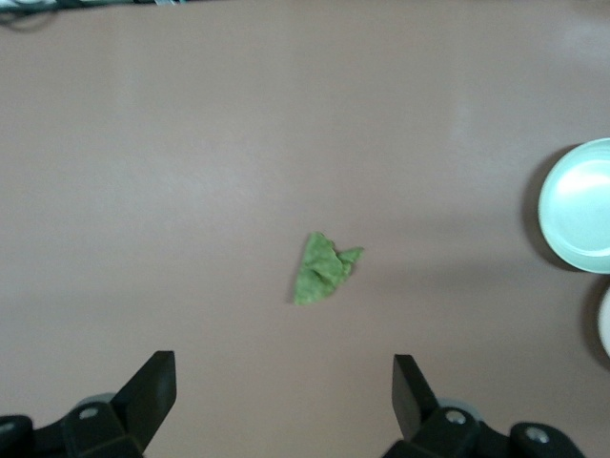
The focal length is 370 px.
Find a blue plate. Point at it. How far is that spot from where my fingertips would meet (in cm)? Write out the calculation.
Where the fingertips would meet: pixel (284, 372), depth ~ 16.4 cm
Blue plate: pixel (575, 196), depth ~ 55.9 cm
Forward = object depth - fingertip depth = 55.9 - 16.4 = 39.5 cm
Right of the fingertips ~ 41.9 cm
Down from the fingertips ~ -11.9 cm
Distance = sqrt(forward**2 + right**2 + down**2) = sqrt(39.5**2 + 41.9**2 + (-11.9)**2) = 58.8 cm
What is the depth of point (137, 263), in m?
0.596
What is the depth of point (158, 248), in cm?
59.2
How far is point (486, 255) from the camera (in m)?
0.576
